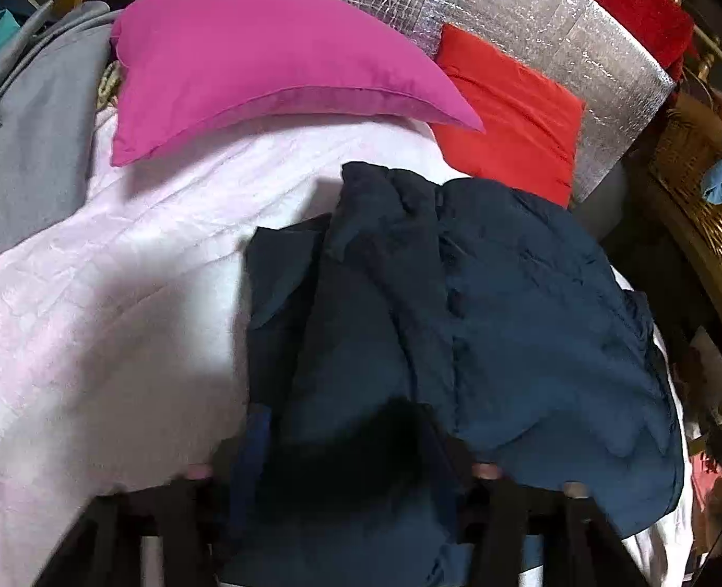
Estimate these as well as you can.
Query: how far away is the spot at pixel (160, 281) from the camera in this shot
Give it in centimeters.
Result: 20.5cm
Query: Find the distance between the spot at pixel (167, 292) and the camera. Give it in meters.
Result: 0.201m
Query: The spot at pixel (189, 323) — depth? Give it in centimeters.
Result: 19.4cm
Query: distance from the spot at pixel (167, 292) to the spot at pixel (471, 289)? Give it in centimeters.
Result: 20.6cm
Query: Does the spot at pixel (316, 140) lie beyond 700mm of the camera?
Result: no
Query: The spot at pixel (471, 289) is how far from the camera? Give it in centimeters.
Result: 19.1cm
